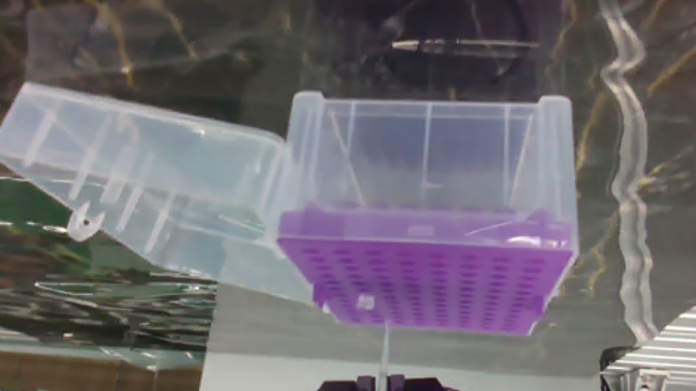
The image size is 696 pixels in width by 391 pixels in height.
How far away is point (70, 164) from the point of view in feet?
0.642

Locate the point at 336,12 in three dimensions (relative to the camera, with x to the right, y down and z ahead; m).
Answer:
(-0.003, -0.043, 0.160)

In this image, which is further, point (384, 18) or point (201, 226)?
point (201, 226)

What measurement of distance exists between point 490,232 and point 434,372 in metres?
0.611

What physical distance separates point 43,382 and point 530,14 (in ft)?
6.396

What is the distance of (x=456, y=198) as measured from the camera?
0.586ft

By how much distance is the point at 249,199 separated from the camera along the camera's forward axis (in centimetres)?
18.5

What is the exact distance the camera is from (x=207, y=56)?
0.607 ft

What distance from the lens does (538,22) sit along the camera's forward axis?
0.510 feet

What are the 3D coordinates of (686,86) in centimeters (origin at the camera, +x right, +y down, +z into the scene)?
(9.0, -2.9, 17.3)

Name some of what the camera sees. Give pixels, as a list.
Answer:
- open clear lid [137,189]

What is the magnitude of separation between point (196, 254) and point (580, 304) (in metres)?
0.236

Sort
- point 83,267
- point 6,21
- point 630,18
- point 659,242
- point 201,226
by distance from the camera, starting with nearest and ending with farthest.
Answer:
point 630,18 < point 6,21 < point 659,242 < point 201,226 < point 83,267

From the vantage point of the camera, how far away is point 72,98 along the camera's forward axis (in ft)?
0.673

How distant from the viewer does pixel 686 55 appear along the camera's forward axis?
0.526 feet

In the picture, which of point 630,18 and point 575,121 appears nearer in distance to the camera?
point 630,18

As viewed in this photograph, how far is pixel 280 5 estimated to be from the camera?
0.525 feet

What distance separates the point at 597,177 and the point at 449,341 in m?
0.367
